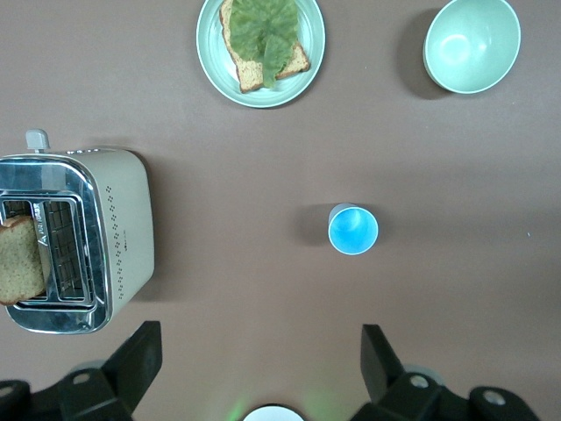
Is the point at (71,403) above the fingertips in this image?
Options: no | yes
no
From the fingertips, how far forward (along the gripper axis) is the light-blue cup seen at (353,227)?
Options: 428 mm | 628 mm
428 mm
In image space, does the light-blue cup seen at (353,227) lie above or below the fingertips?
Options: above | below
above
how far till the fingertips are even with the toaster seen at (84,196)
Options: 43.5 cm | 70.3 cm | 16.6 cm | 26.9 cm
26.9 cm
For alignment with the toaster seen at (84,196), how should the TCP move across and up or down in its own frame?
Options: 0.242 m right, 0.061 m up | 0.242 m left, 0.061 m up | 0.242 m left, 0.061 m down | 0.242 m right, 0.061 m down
0.242 m left, 0.061 m up
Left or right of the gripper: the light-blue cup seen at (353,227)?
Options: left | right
right
